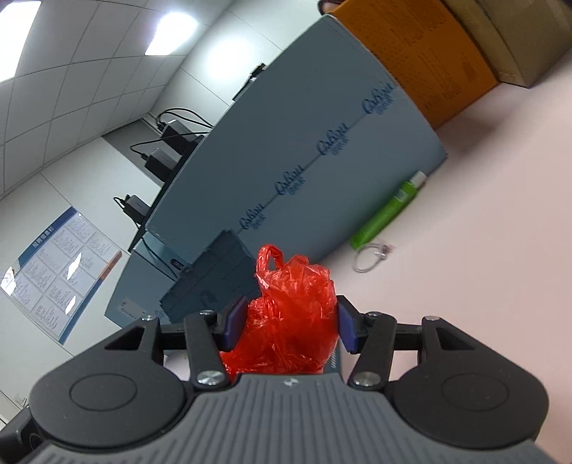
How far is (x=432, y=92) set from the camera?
367mm

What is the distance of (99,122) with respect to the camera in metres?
2.42

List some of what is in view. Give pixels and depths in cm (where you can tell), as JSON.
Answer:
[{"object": "coiled cable", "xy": [372, 256]}, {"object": "green bottle", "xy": [390, 210], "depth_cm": 35.9}, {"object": "red bag", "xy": [296, 286]}]

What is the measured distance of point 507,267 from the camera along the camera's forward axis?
0.18 m

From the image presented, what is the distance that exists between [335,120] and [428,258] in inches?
8.14

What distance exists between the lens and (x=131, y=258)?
0.48 meters

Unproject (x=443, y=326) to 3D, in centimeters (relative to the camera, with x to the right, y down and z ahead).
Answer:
(5.4, 3.1, 7.8)

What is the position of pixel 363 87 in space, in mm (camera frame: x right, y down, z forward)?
(96, -192, 294)

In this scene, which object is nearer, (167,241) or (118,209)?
(167,241)

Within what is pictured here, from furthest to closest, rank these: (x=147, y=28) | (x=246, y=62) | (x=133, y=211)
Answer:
1. (x=246, y=62)
2. (x=147, y=28)
3. (x=133, y=211)

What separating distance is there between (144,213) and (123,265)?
6.551 ft

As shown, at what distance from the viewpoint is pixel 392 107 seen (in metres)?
0.30

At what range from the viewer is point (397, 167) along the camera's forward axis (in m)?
0.35

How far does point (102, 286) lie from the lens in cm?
186.1

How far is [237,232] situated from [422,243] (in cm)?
27.8

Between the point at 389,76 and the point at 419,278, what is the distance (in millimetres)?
254

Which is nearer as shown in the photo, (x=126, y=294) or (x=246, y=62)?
(x=126, y=294)

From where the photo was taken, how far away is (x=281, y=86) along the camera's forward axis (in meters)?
0.30
